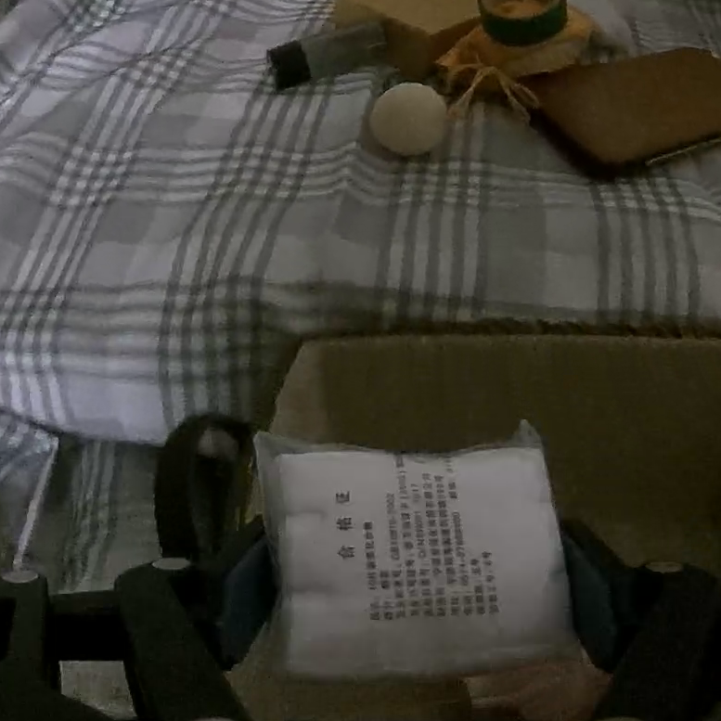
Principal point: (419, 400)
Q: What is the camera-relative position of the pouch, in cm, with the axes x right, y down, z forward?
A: (-0.1, 3.4, 12.5)
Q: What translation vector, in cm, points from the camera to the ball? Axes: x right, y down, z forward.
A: (-0.5, -12.6, 32.7)
